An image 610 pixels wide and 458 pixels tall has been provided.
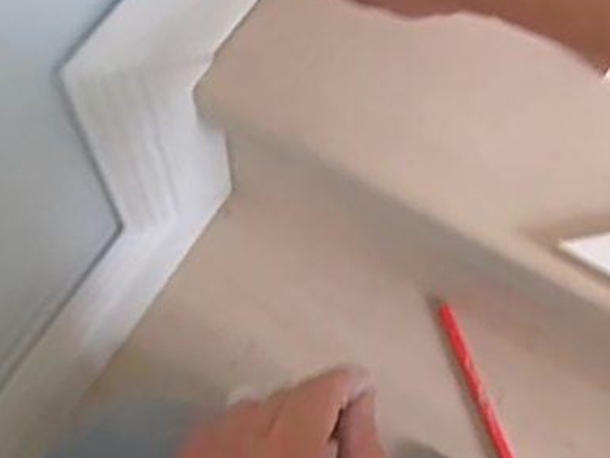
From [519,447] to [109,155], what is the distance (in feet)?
1.123

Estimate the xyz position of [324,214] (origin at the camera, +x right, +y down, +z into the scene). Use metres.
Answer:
(0.015, -0.011, 0.678)

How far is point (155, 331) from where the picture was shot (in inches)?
26.20

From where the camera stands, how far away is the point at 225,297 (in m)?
0.672

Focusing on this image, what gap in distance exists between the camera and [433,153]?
1.680 ft

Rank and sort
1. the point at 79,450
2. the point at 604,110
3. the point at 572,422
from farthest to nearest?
1. the point at 572,422
2. the point at 604,110
3. the point at 79,450

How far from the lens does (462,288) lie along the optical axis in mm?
659

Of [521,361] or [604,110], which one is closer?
[604,110]

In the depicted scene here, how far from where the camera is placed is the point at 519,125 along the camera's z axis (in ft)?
1.678

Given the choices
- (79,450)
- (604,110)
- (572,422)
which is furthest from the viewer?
(572,422)

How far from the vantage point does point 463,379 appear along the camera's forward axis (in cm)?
63.7

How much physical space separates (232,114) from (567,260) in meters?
0.216

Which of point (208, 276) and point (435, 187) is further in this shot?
point (208, 276)

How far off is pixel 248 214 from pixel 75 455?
295 mm

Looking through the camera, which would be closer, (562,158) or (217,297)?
(562,158)

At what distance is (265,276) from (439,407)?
0.160 meters

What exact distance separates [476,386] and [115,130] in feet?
1.041

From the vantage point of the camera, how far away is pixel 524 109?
51.1 centimetres

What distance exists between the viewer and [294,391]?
419 millimetres

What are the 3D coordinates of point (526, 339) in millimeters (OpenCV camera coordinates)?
(161, 80, 646)

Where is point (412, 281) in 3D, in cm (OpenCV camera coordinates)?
(8.0, 3.9, 66.0)

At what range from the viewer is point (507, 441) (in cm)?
61.7

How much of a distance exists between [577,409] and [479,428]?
7.1 centimetres
